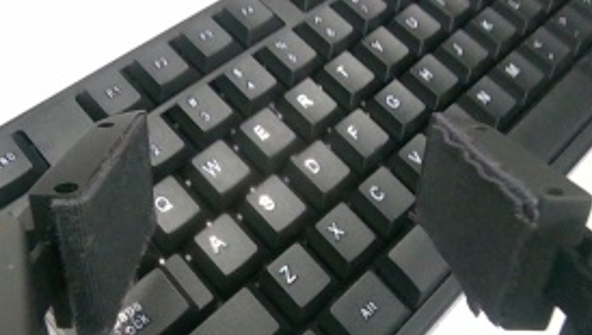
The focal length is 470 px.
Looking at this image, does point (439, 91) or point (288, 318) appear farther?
point (439, 91)

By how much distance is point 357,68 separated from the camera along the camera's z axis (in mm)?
163

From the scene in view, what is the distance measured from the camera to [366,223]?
142mm

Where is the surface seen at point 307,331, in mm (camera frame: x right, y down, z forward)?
(3, 43, 121)

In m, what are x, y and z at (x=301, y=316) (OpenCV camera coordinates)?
(0.001, 0.040, 0.123)

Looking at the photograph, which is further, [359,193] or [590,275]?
[359,193]

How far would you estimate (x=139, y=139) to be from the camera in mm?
98

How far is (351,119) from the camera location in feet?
0.500

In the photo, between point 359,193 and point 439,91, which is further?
point 439,91

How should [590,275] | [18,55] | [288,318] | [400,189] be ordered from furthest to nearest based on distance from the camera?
[18,55], [400,189], [288,318], [590,275]

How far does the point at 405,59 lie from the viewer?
6.71 inches

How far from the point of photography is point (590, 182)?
18.3cm

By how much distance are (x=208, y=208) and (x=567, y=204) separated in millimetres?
89

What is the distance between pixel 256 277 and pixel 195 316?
19mm

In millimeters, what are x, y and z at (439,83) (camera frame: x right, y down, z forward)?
(49, -29, 166)

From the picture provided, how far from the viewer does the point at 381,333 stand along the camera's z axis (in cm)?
12.4

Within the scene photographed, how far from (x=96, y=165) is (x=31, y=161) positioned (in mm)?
63

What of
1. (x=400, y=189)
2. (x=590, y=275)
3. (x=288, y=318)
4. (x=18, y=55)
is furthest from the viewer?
(x=18, y=55)

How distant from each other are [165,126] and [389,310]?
83 millimetres

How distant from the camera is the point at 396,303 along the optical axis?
12.9cm

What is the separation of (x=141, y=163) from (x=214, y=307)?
4.8cm

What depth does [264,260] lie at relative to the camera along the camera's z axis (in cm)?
13.0

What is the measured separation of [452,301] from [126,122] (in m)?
0.103
